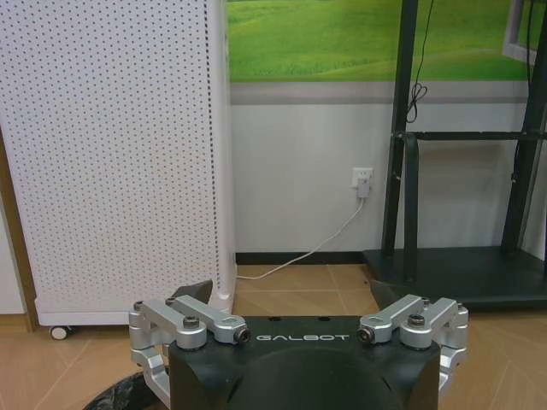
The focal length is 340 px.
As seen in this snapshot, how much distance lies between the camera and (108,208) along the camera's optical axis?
2.931 ft

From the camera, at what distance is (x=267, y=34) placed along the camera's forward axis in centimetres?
126.1

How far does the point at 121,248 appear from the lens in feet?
3.03

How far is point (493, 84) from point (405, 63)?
0.44m

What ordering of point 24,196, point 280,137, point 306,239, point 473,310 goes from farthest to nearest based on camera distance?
point 306,239, point 280,137, point 473,310, point 24,196

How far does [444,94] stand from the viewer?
4.360 ft

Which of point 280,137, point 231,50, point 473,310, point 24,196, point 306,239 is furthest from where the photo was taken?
point 306,239

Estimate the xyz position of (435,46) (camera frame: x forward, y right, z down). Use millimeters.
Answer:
(1280, 616, -628)

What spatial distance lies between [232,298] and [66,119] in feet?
2.23

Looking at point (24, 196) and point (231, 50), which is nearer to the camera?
point (24, 196)

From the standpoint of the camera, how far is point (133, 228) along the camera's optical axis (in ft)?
2.98

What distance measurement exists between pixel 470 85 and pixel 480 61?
95mm

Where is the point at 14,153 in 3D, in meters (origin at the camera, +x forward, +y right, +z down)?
(0.848, -0.666, -0.144)

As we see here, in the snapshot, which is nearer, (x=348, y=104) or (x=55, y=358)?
(x=55, y=358)

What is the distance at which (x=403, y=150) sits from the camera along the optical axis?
1238 millimetres

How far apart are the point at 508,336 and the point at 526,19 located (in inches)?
45.49

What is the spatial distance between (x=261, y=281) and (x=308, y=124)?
2.175 feet

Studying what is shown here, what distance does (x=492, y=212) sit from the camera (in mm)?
1465

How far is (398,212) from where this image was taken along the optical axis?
1452mm

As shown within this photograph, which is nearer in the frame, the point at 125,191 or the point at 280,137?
the point at 125,191

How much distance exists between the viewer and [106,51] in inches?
31.08

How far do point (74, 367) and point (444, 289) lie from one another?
1133mm

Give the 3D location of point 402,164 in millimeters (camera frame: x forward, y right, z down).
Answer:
(1357, 517, -183)
